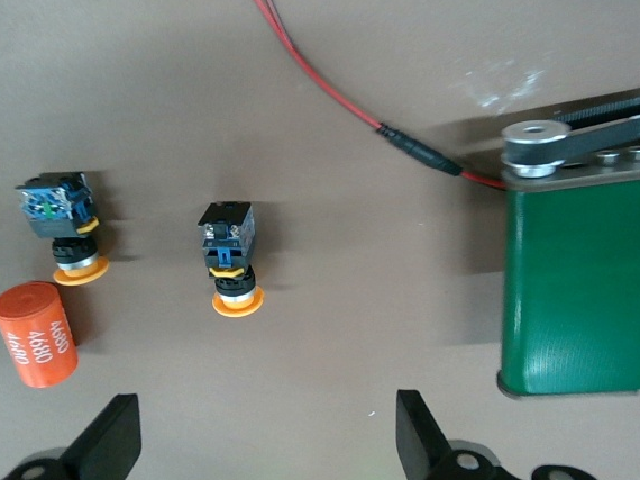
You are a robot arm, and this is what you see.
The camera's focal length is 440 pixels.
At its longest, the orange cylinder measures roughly 90 mm.
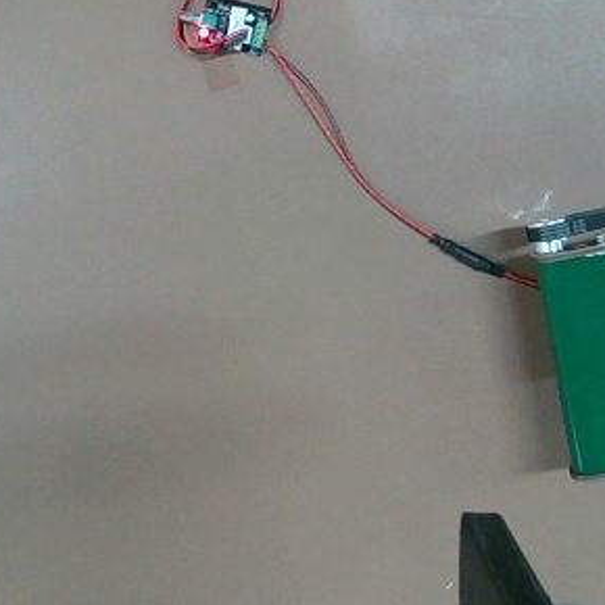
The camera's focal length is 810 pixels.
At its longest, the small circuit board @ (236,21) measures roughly 51 mm.
